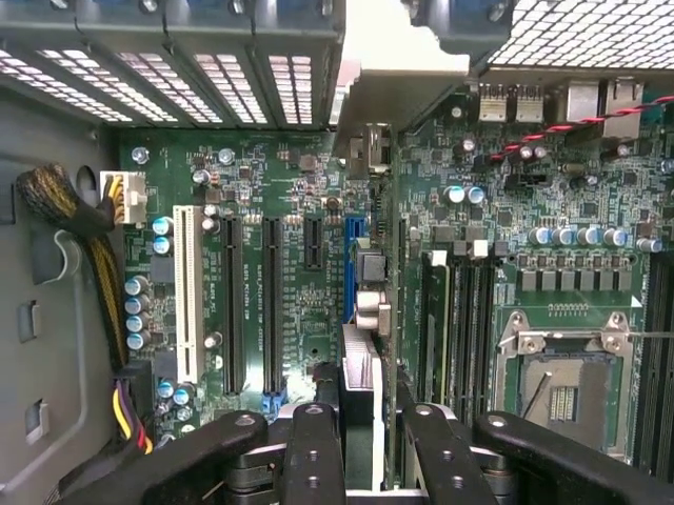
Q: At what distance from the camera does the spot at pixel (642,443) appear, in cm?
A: 22.8
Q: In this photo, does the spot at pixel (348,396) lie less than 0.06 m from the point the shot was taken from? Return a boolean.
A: False
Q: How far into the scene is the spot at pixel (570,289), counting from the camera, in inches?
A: 8.4
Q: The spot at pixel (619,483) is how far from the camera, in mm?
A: 77
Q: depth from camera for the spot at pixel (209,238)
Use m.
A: 0.206
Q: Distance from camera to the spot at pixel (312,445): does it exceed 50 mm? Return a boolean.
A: True
